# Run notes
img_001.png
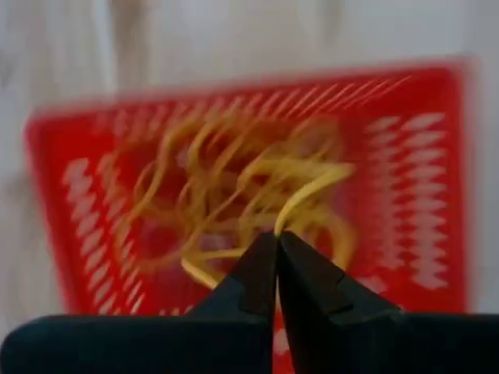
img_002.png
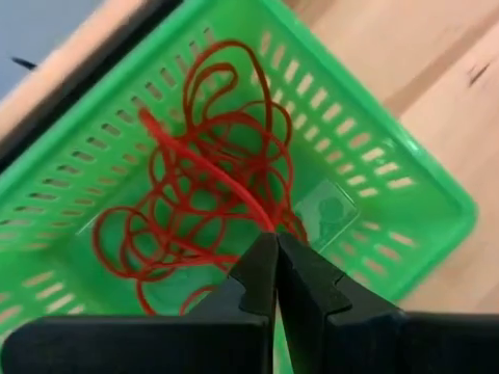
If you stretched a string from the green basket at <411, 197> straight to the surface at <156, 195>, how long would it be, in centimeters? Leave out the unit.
10.7
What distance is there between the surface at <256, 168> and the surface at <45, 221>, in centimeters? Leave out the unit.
9.1
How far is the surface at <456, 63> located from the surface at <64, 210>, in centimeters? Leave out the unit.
19.1
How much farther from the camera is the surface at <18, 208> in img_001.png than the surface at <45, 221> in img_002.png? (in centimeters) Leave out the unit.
2.9
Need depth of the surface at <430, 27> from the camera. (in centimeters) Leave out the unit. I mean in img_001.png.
17.3
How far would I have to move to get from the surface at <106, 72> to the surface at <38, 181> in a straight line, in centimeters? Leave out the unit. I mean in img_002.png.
6.0
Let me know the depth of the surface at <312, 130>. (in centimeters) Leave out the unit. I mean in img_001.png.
17.0
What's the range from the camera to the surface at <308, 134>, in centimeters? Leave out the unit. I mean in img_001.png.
17.0
